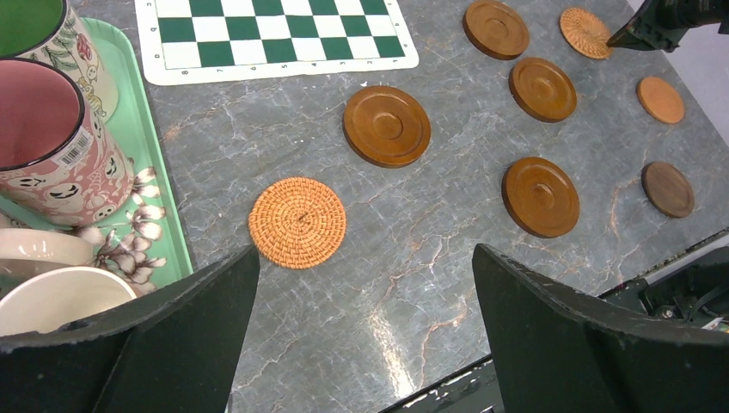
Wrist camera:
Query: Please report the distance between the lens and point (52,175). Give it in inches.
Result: 9.8
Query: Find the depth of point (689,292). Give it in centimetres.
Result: 47.5
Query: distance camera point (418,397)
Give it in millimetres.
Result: 362
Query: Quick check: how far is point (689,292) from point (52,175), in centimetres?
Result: 67.9
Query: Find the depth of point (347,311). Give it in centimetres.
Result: 37.1
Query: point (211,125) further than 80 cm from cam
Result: No
